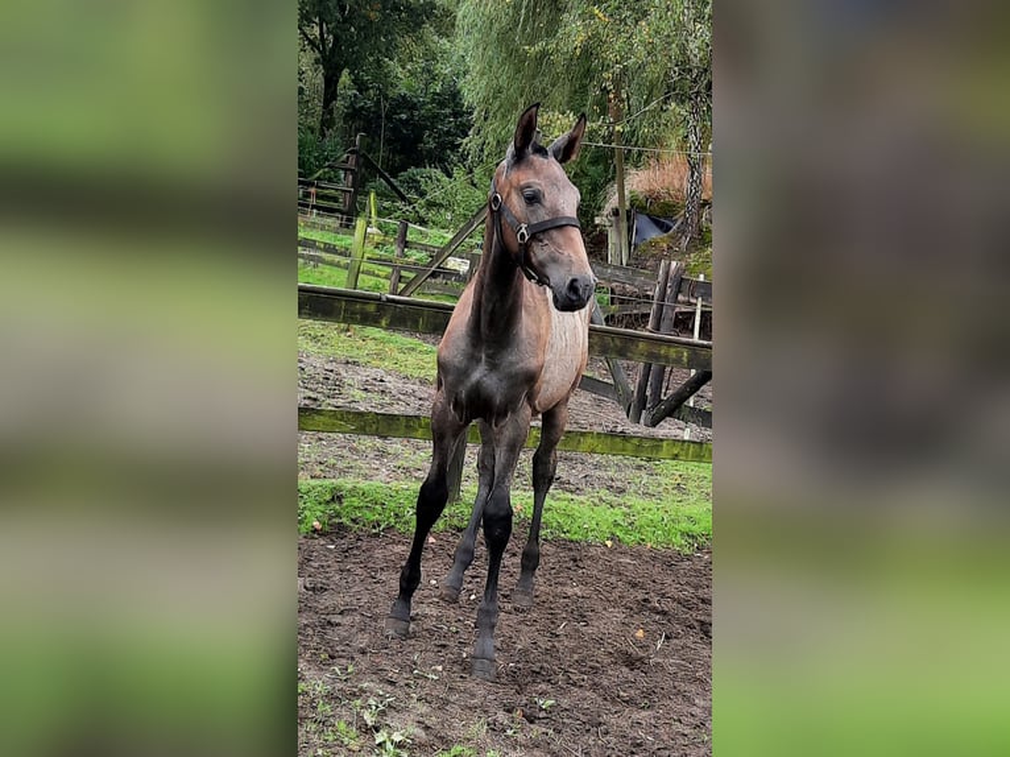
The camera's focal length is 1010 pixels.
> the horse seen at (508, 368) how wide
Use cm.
Something like 44.5 cm.
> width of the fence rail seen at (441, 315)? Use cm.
Around 11.3 cm, I'd say.
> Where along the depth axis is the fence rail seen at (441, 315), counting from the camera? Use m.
Close to 3.996 m.
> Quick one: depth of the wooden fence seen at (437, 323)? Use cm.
398.8 cm from the camera.
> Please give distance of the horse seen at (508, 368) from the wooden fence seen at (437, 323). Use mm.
My estimate is 778 mm.
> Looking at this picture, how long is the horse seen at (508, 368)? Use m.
I'd guess 1.855 m.
